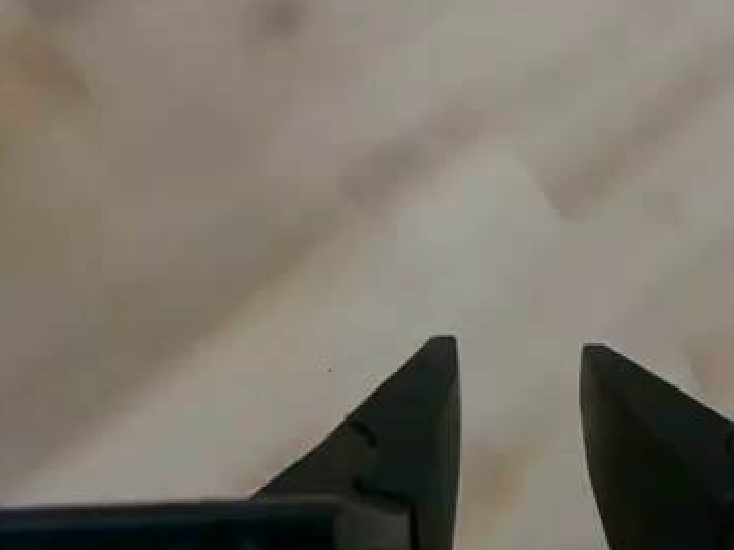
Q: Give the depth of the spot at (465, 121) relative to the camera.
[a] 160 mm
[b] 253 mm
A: b
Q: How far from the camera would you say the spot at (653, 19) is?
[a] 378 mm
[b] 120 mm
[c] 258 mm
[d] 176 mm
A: c
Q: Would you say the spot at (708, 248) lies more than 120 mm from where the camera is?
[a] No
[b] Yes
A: b
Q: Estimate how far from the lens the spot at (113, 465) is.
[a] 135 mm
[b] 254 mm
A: b
